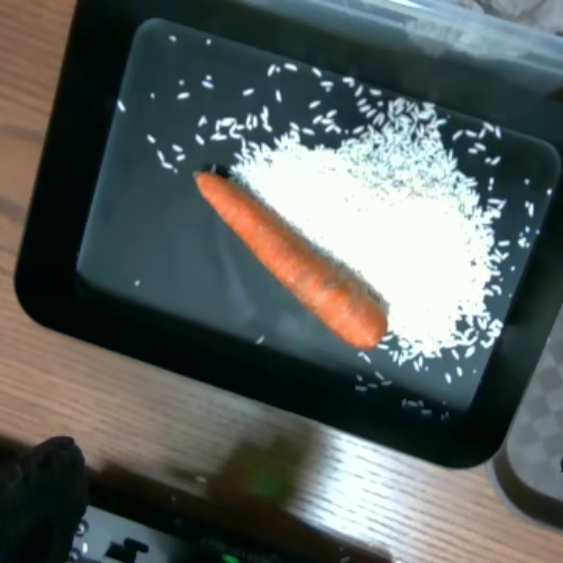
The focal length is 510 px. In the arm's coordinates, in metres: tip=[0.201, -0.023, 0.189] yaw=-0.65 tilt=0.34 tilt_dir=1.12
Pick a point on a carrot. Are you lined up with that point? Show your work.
Carrot: at (333, 294)
Where the gripper would land: (342, 308)
Gap right in the image: about -0.004 m
Gap up in the image: about 0.007 m
Image right, in the arm's axes = (cos(yaw), sin(yaw)) = (cos(-0.65), sin(-0.65)) = (0.796, -0.605)
Image up, in the arm's axes = (-sin(yaw), cos(yaw)) = (0.605, 0.796)
Move = gap right * image right + gap up * image up = -0.004 * (0.796, -0.605) + 0.007 * (0.605, 0.796) = (0.001, 0.008) m
Goal = tip + move = (0.201, -0.023) + (0.001, 0.008) = (0.202, -0.015) m
Distance to move = sqrt(0.001^2 + 0.008^2) = 0.008 m
Lined up (within 0.02 m)? 0.008 < 0.02, so yes
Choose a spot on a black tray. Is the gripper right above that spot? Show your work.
Black tray: at (183, 319)
Where the gripper would land: (342, 308)
Gap right in the image: about -0.095 m
Gap up in the image: about -0.014 m
Image right, in the arm's axes = (cos(yaw), sin(yaw)) = (cos(-0.65), sin(-0.65)) = (0.796, -0.605)
Image up, in the arm's axes = (-sin(yaw), cos(yaw)) = (0.605, 0.796)
Move = gap right * image right + gap up * image up = -0.095 * (0.796, -0.605) + (-0.014) * (0.605, 0.796) = (-0.084, 0.046) m
Goal = tip + move = (0.201, -0.023) + (-0.084, 0.046) = (0.117, 0.023) m
Distance to move = sqrt((-0.084)^2 + 0.046^2) = 0.096 m
Lined up (within 0.02 m)? 0.096 >= 0.02, so no
